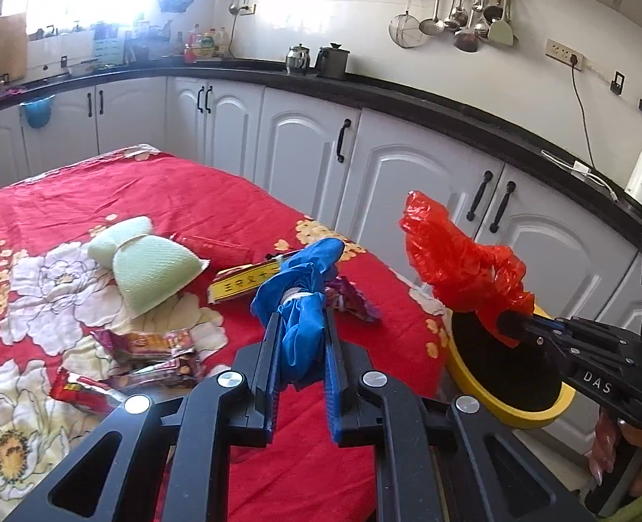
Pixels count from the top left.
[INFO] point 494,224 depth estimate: 23.6 in
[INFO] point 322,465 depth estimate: 6.7 in
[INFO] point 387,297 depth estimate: 12.5 in
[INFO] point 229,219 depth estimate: 15.1 in
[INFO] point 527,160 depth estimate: 19.5 in
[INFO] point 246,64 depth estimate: 43.3 in
